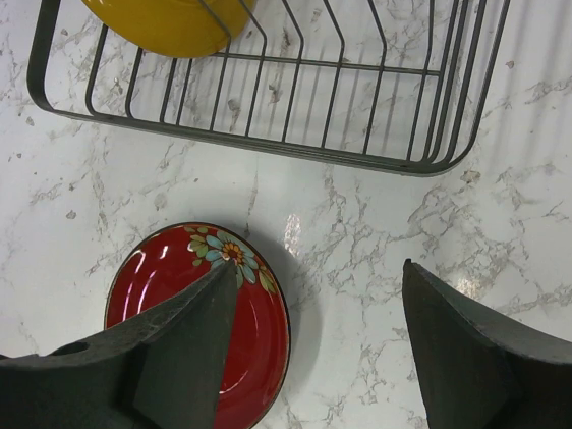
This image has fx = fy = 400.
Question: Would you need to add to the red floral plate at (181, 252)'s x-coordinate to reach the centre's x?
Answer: yes

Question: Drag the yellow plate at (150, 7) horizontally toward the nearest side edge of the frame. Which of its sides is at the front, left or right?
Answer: left

